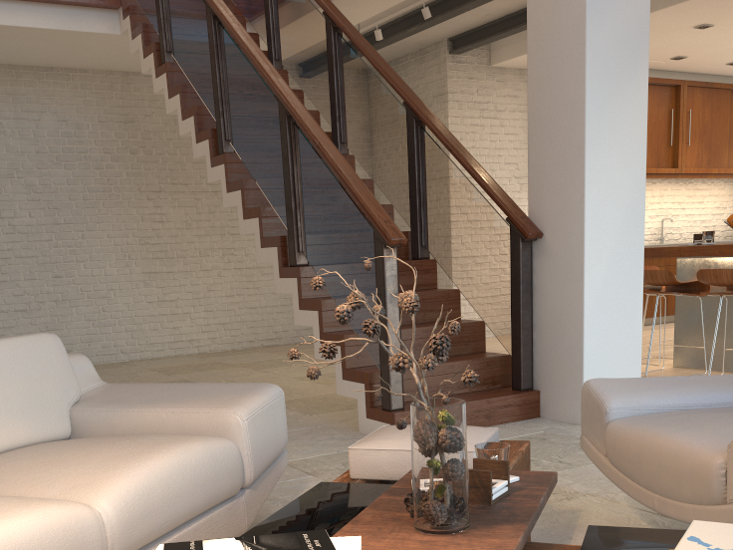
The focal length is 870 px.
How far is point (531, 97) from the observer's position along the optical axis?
5.02m

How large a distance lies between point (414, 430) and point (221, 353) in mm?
8022

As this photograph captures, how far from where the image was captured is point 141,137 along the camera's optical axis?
9452 mm

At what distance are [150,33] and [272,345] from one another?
3806mm

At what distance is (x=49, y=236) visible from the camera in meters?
8.95

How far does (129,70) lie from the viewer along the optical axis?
9346mm

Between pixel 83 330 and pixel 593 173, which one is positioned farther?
pixel 83 330

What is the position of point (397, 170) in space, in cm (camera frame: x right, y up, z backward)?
(21, 67, -609)

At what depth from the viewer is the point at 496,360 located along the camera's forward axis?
515 cm

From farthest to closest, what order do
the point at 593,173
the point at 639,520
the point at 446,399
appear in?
the point at 593,173 > the point at 639,520 > the point at 446,399

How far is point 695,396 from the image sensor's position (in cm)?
287

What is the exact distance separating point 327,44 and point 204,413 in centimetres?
433

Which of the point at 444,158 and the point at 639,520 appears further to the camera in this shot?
the point at 444,158

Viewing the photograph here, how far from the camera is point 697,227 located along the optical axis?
1149cm

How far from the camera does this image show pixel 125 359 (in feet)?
30.5

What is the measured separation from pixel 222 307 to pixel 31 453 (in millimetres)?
7222

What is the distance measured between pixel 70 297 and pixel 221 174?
3519 mm

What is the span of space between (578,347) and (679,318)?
2360 mm

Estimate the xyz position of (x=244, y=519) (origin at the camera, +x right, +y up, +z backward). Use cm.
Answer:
(-42, -83, -290)

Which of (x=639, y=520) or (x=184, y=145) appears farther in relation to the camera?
(x=184, y=145)

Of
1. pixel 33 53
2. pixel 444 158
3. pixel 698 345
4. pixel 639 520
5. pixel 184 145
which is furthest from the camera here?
pixel 184 145

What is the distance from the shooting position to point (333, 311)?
5.16 metres

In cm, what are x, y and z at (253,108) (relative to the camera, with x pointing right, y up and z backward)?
(-71, 102, -586)
